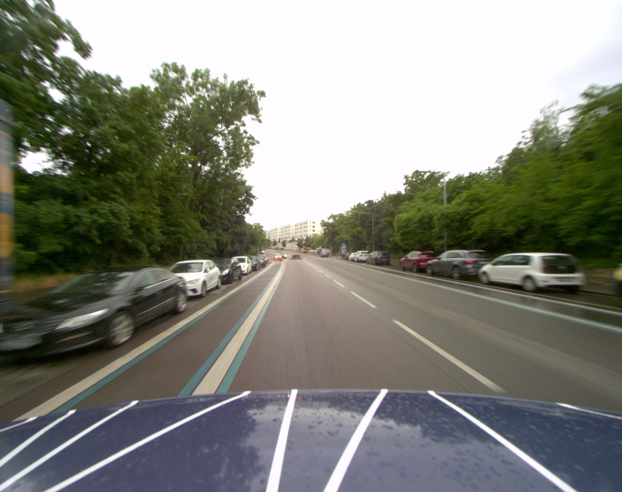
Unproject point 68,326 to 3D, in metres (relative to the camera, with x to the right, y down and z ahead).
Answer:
(-3.79, 1.25, 3.87)

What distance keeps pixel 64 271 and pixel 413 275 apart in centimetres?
2044

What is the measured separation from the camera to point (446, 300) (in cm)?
934

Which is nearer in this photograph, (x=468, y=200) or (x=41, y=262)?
(x=41, y=262)

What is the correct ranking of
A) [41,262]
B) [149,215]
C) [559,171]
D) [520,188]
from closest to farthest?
[41,262]
[559,171]
[520,188]
[149,215]

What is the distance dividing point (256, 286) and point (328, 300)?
18.6 ft

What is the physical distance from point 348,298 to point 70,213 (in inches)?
508

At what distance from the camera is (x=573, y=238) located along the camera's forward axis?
14456 mm

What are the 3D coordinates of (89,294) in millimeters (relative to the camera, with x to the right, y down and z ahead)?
(-5168, 1122, 5853)

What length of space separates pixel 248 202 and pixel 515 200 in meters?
37.1

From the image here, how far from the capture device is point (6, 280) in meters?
5.40

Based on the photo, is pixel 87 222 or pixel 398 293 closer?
pixel 398 293

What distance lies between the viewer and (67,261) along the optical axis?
13.4m

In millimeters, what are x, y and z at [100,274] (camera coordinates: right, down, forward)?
(-11825, 1572, 14143)

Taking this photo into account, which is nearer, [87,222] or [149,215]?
[87,222]

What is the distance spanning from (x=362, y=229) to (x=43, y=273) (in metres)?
51.4

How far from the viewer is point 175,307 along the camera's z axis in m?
6.90

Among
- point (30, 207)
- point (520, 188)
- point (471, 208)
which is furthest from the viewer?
point (471, 208)

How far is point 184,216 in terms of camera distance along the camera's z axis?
23.2 metres

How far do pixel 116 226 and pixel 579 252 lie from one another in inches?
947

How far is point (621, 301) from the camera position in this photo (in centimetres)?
731

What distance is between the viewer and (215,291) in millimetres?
12386

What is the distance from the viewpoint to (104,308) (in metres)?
4.36
